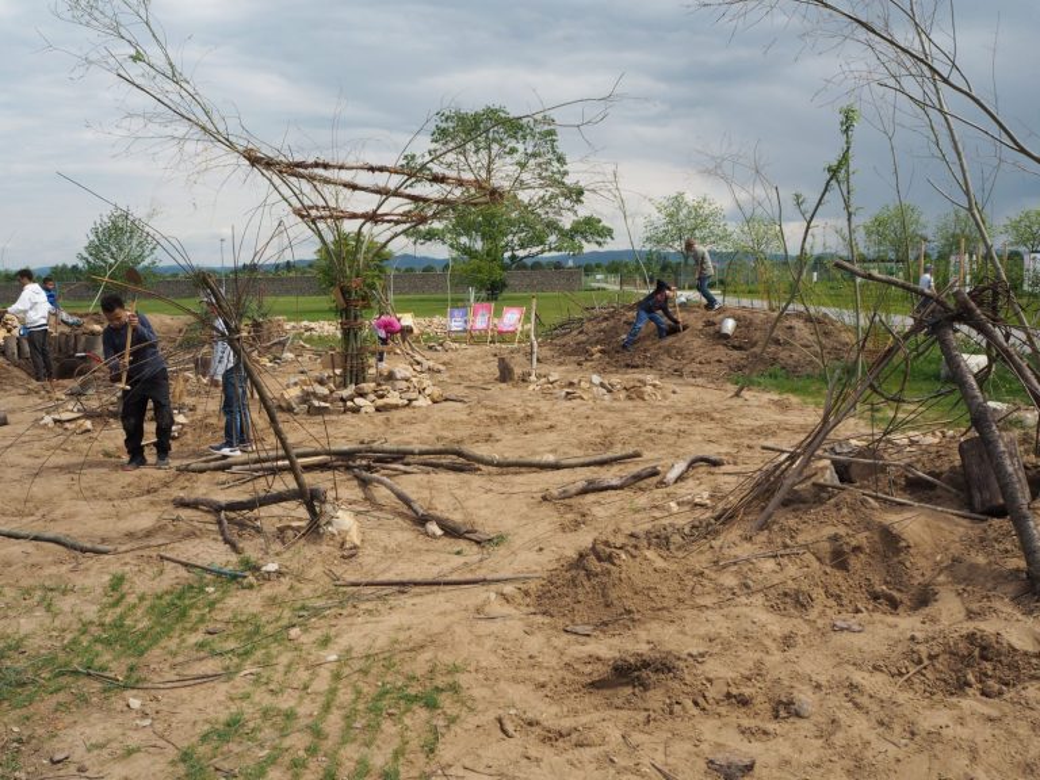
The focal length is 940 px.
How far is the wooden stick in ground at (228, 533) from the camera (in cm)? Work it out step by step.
Edges: (217, 512), (237, 554)
Real size: about 32.2 cm
Size in the image = sqrt((237 - 217)^2 + (554 - 512)^2) = 47 px
Distance = focal length * real size / size in the image = 940 * 32.2 / 47 = 644.0 cm
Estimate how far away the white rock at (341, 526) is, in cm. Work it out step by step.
Edges: (343, 508), (343, 548)
Real size: about 27.7 cm
Size in the image = 548 - 508 = 40 px
Distance = focal length * real size / size in the image = 940 * 27.7 / 40 = 651.0 cm
